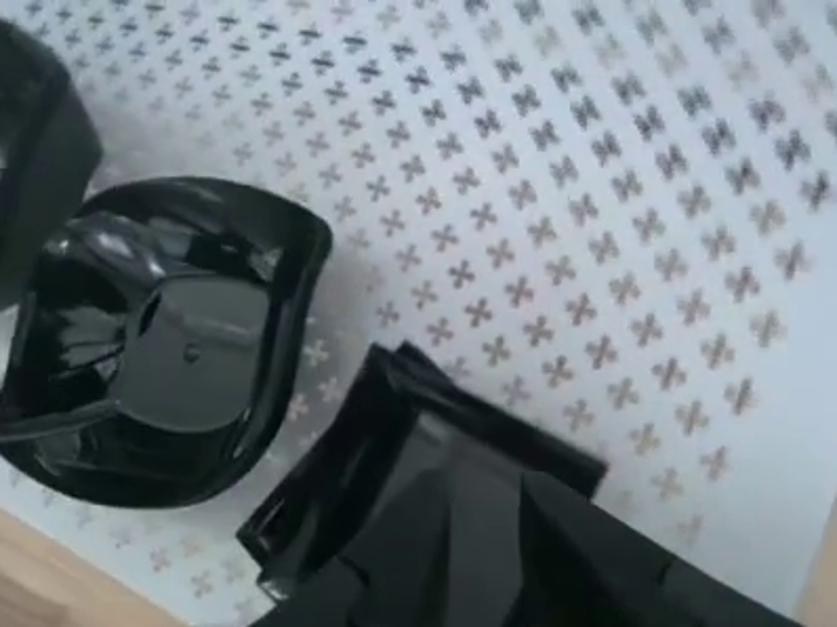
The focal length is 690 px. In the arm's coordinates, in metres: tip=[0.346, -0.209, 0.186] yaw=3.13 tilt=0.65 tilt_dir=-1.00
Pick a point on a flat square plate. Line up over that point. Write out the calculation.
Flat square plate: pixel (356, 474)
Spot straight below the gripper: (556, 499)
Error right in the image ≈ -0.039 m
Error up in the image ≈ 0.005 m
Image right, in the arm's axes = (cos(yaw), sin(yaw)) = (cos(3.13), sin(3.13)) = (-1.000, 0.012)
Image up, in the arm's axes = (-sin(yaw), cos(yaw)) = (-0.012, -1.000)
Move = error right × image right + error up × image up = -0.039 × (-1.000, 0.012) + 0.005 × (-0.012, -1.000) = (0.039, -0.005) m
Target = tip + move = (0.346, -0.209) + (0.039, -0.005) = (0.385, -0.214) m
Length of the move = √(0.039² + (-0.005)²) = 0.039 m
Lined up already (within 0.02 m)? 0.039 ≥ 0.02, so no
